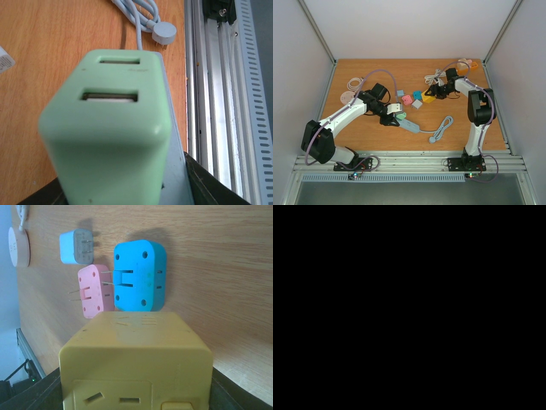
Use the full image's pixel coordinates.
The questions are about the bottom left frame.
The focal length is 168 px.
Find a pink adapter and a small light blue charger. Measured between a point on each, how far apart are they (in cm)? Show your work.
Pink adapter: at (94, 290), depth: about 19.9 cm
Small light blue charger: at (77, 246), depth: about 20.3 cm
Difference in the image plane: about 5.8 cm
Depth difference = 20.3 - 19.9 = 0.4 cm
Total distance = sqrt(difference in the image plane^2 + depth difference^2) = sqrt(5.8^2 + 0.4^2) = 5.8 cm
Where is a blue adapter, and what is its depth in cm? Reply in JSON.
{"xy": [138, 275], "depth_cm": 14.4}
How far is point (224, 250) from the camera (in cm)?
10.8
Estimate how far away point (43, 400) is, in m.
0.06
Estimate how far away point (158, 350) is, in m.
0.06
